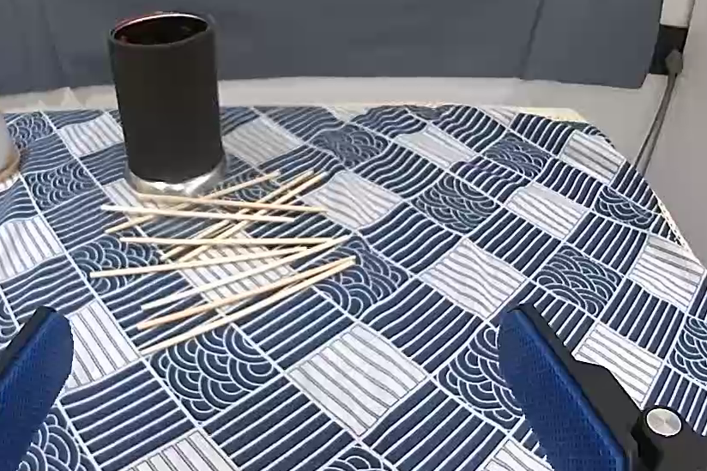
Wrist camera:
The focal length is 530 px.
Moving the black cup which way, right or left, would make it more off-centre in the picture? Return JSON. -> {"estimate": "left"}
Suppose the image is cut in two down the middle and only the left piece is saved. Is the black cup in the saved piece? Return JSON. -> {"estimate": "yes"}
